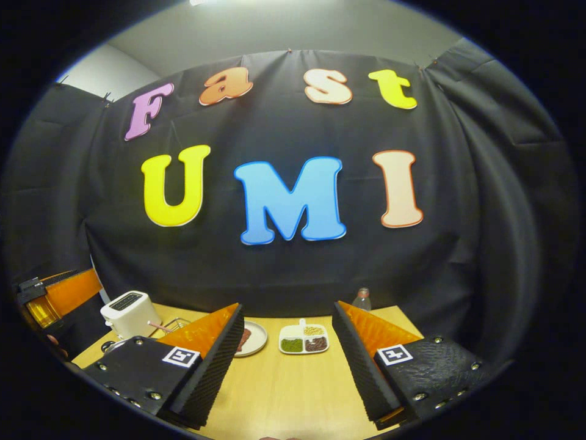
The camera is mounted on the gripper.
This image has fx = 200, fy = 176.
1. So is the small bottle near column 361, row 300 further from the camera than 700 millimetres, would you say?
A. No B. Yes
A
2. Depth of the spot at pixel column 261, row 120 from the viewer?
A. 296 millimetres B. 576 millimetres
B
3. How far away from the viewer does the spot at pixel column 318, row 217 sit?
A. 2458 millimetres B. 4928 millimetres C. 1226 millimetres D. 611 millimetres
D
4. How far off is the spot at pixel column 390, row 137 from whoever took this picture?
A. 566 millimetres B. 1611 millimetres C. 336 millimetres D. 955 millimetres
A
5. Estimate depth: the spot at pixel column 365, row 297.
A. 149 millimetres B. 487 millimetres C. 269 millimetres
B
